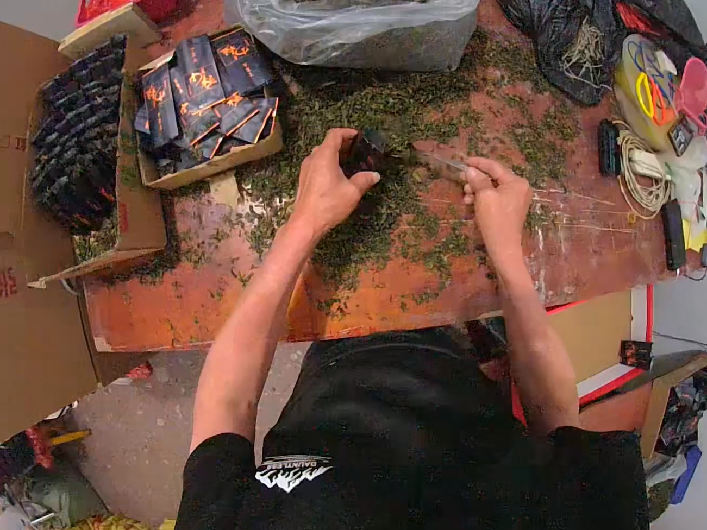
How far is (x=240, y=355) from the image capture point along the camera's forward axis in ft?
1.050

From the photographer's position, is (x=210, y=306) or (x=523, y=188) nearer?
(x=523, y=188)

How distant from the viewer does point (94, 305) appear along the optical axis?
0.507 metres

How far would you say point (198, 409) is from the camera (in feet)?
0.969

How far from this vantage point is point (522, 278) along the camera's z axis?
1.141ft

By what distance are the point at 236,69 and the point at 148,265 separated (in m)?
0.352

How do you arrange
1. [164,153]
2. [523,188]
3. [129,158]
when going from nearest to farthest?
[523,188], [129,158], [164,153]

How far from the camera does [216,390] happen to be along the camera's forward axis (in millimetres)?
302

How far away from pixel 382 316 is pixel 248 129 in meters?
0.336

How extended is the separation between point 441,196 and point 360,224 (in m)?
0.134

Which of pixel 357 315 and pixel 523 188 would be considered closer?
pixel 523 188

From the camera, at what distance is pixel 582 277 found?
511 mm

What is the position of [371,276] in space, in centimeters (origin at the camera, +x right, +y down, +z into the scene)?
(2.8, 1.8, 50.5)

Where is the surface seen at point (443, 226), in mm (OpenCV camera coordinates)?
(139, -61, 502)

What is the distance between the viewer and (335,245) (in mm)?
497

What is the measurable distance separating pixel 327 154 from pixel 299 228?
3.74 inches

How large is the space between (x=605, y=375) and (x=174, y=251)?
116.0cm

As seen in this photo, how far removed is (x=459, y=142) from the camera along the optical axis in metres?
0.488

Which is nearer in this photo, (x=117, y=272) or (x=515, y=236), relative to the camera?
(x=515, y=236)

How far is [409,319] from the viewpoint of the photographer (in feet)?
1.681

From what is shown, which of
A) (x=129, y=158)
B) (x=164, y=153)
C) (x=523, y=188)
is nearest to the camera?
(x=523, y=188)

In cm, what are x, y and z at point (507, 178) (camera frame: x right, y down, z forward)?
(18.1, -10.3, 35.3)

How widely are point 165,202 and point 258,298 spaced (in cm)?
29.5
